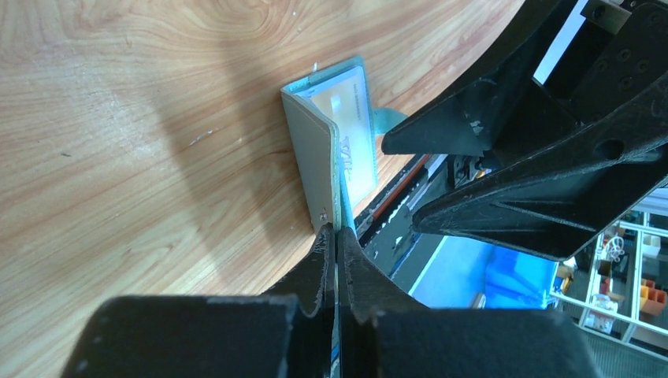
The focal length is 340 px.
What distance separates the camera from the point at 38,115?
0.11 m

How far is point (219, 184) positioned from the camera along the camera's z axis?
169mm

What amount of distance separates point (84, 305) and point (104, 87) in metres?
0.08

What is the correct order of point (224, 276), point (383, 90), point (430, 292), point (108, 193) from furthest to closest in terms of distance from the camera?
point (430, 292)
point (383, 90)
point (224, 276)
point (108, 193)

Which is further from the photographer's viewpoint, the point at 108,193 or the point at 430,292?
the point at 430,292

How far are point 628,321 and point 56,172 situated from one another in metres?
4.92

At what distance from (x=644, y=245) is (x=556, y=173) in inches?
227.45

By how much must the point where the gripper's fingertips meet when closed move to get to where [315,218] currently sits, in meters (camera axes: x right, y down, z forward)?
(-0.014, -0.001, 0.067)

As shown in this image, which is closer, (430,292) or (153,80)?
(153,80)

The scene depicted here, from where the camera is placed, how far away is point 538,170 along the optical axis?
0.14m

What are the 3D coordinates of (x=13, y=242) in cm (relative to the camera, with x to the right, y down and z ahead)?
(-10.8, 1.6, 11.2)

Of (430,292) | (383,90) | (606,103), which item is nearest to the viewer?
(606,103)

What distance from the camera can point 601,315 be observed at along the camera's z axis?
3.79 m

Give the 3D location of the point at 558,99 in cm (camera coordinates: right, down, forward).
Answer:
(11.2, -4.8, 17.4)

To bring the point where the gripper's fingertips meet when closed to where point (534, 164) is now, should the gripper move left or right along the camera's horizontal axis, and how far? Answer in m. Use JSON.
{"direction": "right", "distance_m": 0.081}

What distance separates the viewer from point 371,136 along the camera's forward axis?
9.86 inches

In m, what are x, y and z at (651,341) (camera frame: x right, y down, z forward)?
(3.345, 1.605, 3.633)

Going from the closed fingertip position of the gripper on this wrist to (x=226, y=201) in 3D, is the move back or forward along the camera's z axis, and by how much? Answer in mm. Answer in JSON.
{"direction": "forward", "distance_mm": 25}

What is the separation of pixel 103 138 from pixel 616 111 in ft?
0.63

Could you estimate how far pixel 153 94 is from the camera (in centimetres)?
13.6

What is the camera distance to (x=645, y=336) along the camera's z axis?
363.8 cm

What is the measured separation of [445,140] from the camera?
203 mm

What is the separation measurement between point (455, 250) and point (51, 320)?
482 millimetres

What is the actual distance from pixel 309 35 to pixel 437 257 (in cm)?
34.3

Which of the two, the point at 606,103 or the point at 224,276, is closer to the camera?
the point at 606,103

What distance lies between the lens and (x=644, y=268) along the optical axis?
13.726ft

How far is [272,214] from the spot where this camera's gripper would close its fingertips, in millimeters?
65
